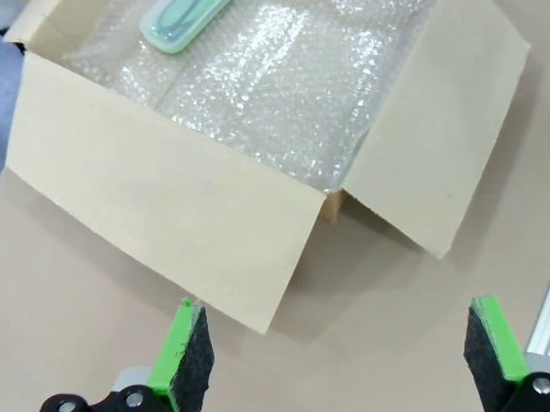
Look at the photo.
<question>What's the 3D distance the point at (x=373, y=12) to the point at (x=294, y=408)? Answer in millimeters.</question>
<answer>It's about 401 millimeters.</answer>
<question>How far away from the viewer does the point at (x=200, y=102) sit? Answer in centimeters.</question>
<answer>The point at (x=200, y=102) sits about 46.1 centimeters away.</answer>
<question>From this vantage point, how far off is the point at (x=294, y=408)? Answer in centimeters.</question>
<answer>It's about 39.1 centimeters away.</answer>
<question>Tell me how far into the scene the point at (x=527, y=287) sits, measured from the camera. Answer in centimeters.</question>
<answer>Its depth is about 38.3 centimeters.</answer>
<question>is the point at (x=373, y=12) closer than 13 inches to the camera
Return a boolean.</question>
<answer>False</answer>
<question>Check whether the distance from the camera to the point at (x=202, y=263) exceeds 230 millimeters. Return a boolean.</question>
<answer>True</answer>
